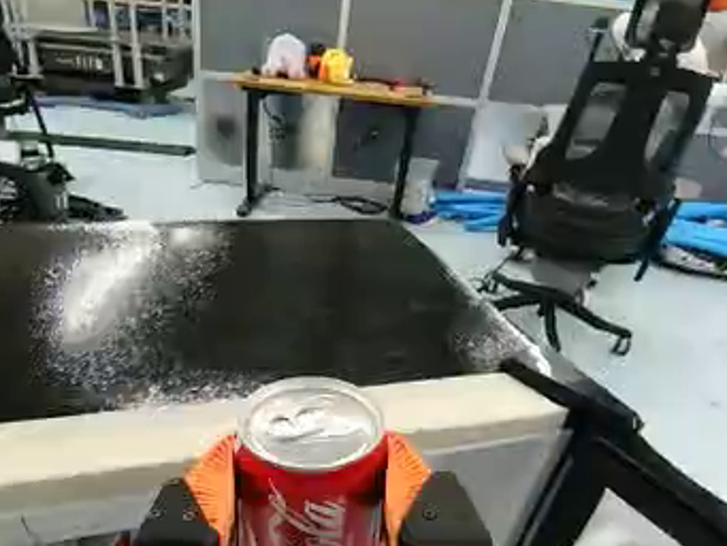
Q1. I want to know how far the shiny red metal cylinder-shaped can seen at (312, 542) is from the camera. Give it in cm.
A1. It's roughly 16.9 centimetres from the lens.

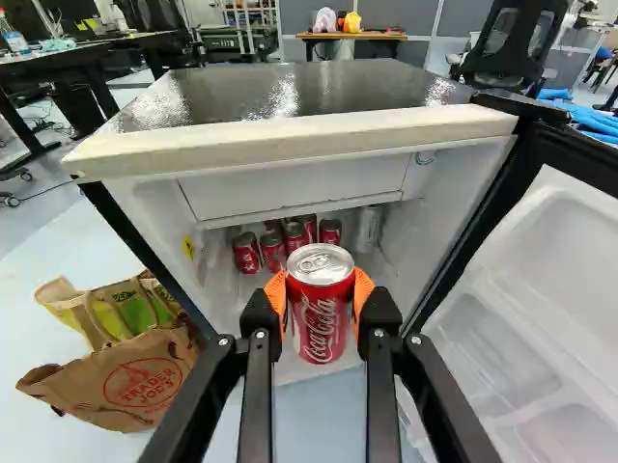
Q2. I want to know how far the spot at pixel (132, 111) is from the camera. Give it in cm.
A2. It's roughly 26.6 centimetres from the lens.

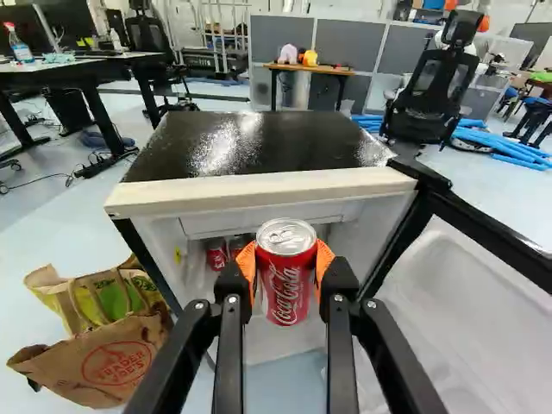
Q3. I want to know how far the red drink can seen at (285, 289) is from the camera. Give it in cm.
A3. It's roughly 18.8 centimetres from the lens.

